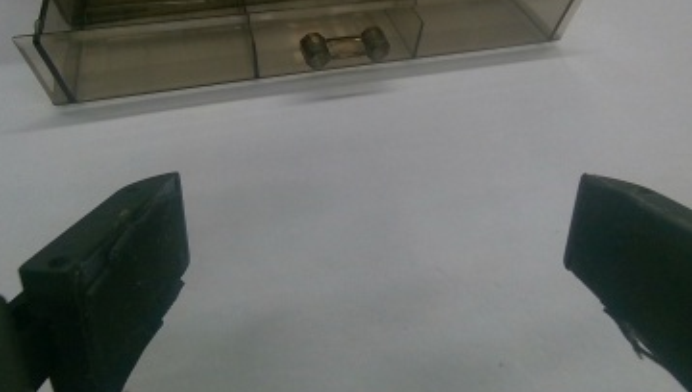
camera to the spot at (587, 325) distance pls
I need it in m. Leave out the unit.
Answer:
0.130
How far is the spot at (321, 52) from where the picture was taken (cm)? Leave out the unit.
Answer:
16.3
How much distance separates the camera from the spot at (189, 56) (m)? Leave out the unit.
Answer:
0.158
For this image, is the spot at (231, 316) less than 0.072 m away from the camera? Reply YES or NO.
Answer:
NO.
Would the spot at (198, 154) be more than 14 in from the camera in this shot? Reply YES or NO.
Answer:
NO.
